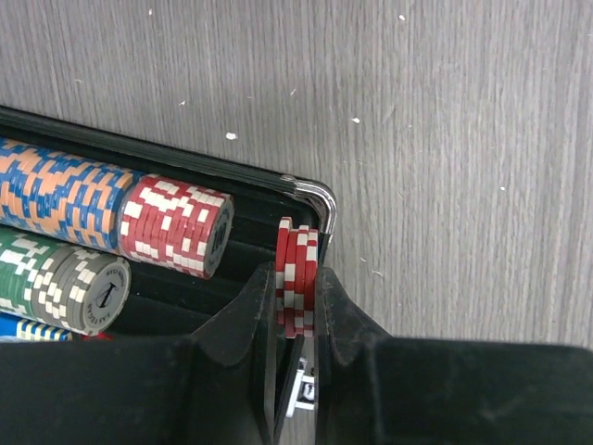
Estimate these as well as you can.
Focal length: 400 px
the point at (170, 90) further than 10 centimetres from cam yes
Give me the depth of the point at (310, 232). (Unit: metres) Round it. 0.14
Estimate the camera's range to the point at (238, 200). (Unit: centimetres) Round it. 19
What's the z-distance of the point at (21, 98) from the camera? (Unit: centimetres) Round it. 21
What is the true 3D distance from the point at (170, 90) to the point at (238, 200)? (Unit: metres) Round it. 0.07
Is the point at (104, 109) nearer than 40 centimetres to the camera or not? yes
